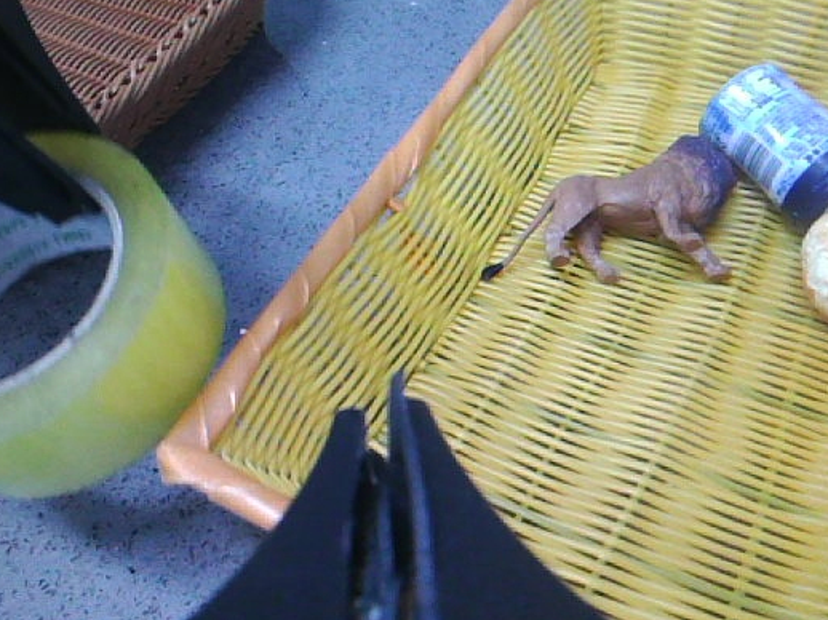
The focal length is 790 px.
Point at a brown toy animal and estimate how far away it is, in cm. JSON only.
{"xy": [673, 197], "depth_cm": 36.0}
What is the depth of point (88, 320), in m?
0.22
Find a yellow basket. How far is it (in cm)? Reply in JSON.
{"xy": [670, 430], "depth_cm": 31.2}
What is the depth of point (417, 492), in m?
0.09
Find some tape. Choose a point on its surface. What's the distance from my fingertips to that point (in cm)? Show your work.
Where the fingertips would meet: pixel (388, 467), depth: about 11.7 cm
Tape: pixel (48, 429), depth: about 21.4 cm
Forward = object depth - fingertip depth = 21.4 - 11.7 = 9.7 cm
Right of the fingertips: about -8.9 cm
Down from the fingertips: about 1.6 cm
Distance = sqrt(forward^2 + right^2 + down^2) = sqrt(9.7^2 + (-8.9)^2 + 1.6^2) = 13.3 cm
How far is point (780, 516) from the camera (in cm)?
28.8
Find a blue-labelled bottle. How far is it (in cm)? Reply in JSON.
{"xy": [806, 157], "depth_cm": 35.5}
